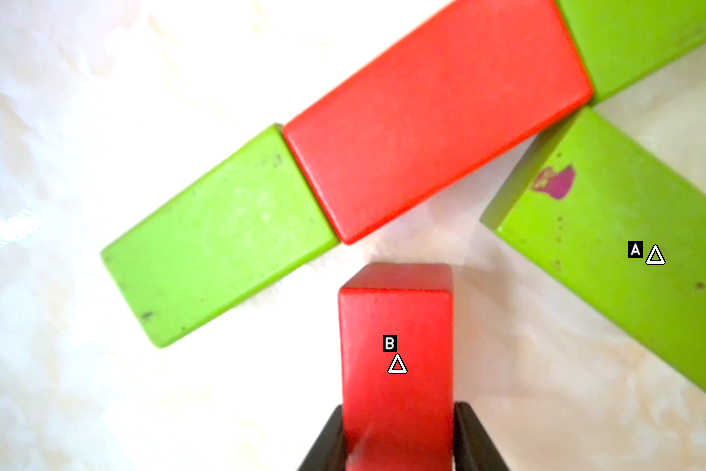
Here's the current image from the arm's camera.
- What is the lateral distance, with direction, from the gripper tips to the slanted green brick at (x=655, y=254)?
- 5.3 centimetres right.
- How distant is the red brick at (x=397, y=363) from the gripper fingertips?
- Approximately 3.1 centimetres.
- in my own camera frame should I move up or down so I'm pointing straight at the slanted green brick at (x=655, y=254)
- Up.
